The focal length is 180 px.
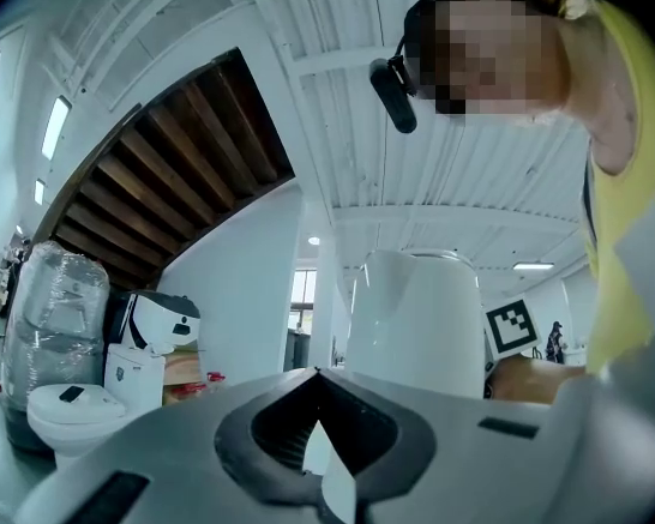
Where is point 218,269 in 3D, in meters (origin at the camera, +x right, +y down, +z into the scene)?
(-1.073, 0.060, 1.622)

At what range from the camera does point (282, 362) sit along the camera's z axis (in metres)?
1.21

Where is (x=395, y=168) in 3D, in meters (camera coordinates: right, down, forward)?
(0.730, -1.010, 1.805)

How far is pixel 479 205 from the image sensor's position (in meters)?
2.06

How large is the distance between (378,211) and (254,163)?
5.129ft

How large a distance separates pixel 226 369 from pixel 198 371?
29.7 centimetres

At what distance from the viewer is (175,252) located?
166.4 cm

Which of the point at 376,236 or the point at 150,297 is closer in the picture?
the point at 150,297

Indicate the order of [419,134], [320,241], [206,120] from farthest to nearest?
[320,241]
[419,134]
[206,120]

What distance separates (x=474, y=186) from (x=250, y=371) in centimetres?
301.5

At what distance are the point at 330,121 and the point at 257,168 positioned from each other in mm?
820

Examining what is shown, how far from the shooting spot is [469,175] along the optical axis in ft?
5.62

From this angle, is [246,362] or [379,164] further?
[379,164]

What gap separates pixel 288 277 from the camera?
1.46 metres

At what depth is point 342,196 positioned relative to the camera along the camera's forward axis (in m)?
2.24

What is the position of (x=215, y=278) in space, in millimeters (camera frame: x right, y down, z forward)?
(-1090, 152, 1577)

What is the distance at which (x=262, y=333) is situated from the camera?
1275 millimetres

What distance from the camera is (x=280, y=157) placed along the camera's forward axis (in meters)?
1.69

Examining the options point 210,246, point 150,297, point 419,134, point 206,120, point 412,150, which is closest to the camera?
point 150,297

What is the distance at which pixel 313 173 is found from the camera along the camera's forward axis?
5.463 ft

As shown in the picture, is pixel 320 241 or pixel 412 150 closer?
pixel 412 150

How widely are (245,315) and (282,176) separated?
4.704 ft

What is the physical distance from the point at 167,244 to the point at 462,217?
3.54 m
